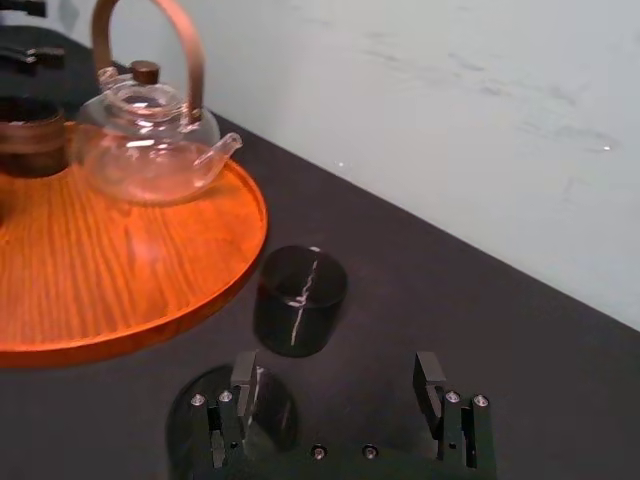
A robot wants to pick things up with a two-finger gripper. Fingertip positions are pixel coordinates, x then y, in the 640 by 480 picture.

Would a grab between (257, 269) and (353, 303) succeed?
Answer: Yes

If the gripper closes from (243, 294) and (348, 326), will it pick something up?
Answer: Yes

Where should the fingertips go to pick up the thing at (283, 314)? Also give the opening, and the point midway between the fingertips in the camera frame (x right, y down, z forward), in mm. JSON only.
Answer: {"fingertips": [[244, 286], [352, 314]], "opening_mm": 86, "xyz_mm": [-18, 42, 305]}

